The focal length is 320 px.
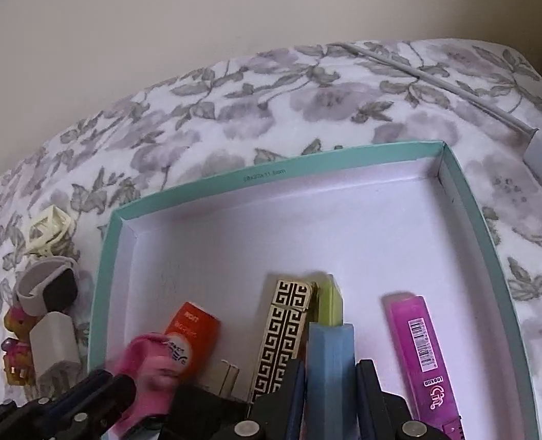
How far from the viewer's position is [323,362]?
0.106 metres

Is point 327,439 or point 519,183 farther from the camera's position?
point 519,183

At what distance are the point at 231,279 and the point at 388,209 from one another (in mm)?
104

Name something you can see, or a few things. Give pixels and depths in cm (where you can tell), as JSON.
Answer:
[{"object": "orange tube", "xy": [192, 335], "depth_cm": 15.5}, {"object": "blue block toy", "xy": [328, 376], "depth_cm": 10.2}, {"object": "thin pink plastic band", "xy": [151, 376]}, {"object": "gold-and-black patterned case", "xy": [282, 335], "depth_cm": 14.5}, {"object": "magenta marker", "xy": [421, 350], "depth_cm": 12.7}, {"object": "teal-rimmed box", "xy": [100, 294], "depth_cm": 18.1}]

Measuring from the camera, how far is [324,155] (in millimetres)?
188

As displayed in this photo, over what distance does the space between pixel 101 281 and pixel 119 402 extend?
0.293 ft

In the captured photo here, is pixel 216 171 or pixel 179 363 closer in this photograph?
pixel 179 363

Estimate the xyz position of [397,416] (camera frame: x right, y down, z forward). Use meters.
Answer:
(0.034, 0.053, 0.069)

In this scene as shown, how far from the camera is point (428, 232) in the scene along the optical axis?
171 millimetres

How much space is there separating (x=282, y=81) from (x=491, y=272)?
25.3cm

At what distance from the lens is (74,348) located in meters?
0.191

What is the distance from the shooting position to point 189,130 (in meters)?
0.287

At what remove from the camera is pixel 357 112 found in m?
0.245

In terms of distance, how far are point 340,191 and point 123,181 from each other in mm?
200

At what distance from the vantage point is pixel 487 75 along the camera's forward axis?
0.251m

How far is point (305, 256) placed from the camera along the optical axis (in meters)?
0.183

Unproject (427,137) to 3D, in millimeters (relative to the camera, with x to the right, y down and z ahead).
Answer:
(114, -67, 214)

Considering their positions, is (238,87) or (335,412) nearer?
(335,412)
